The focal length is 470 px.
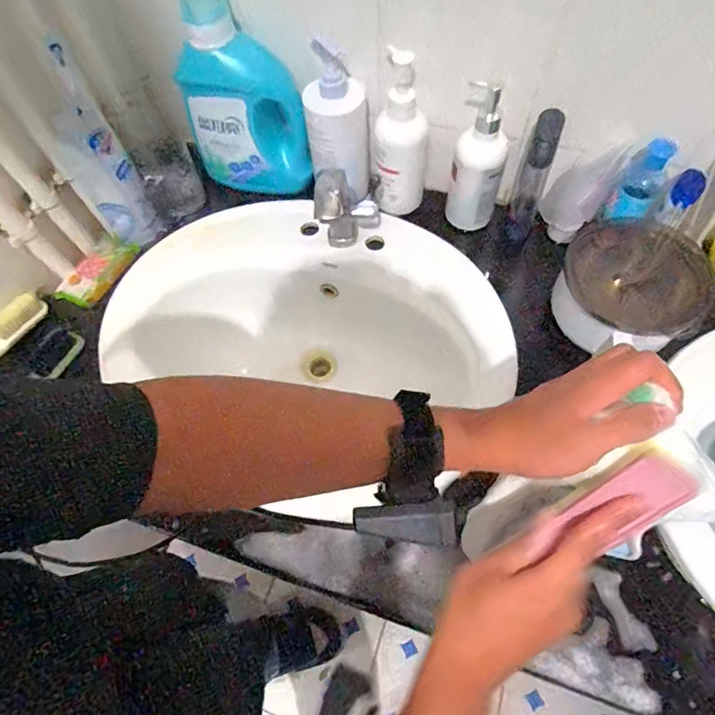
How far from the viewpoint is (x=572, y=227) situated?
635 mm

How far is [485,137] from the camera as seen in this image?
577mm

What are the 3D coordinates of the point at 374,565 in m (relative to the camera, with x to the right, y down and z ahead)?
(0.018, 0.222, 0.505)

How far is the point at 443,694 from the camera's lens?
30.0 centimetres

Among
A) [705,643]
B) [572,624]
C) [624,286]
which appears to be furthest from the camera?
[624,286]

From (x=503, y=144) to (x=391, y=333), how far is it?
0.283 m

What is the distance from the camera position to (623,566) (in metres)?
0.492

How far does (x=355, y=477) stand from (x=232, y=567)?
266 mm

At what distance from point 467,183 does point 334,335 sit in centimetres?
28.2

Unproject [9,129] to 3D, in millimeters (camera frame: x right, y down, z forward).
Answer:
(-449, -294, 610)

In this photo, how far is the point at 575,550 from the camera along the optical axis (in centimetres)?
30.6

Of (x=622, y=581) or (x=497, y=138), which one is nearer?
(x=622, y=581)

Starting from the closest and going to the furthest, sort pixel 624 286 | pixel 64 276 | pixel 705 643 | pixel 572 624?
pixel 572 624 → pixel 705 643 → pixel 624 286 → pixel 64 276

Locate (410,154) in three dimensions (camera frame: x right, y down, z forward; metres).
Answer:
(0.071, -0.275, 0.641)

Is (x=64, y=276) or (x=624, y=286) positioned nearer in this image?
(x=624, y=286)

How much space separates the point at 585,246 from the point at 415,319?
0.233 m

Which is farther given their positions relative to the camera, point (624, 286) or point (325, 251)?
point (325, 251)

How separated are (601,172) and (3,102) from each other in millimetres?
753

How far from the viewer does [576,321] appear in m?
0.608

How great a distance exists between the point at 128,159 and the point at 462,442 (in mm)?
589

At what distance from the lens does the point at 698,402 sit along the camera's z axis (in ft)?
1.808

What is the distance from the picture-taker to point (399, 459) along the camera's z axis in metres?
0.326

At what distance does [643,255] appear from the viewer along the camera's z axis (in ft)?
1.808
